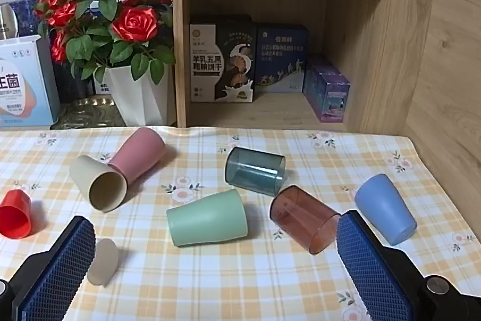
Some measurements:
> What would the green cup at pixel (216, 217) measure tip to tip, in inches? Round it. Number only.
4
> Straight-line distance, the pink cup at pixel (142, 150) to the green cup at pixel (216, 217), in inches? Round it. Number only.
8
> Confirm or deny: the green cup at pixel (216, 217) is wider than 4 inches. Yes or no?
No.
> Work out how far the pink cup at pixel (142, 150) is from the camera's viewpoint. Give it in inches. Round it. Number only.
22
> Tell me if the pink cup at pixel (142, 150) is wider than 5 inches. Yes or no?
No.
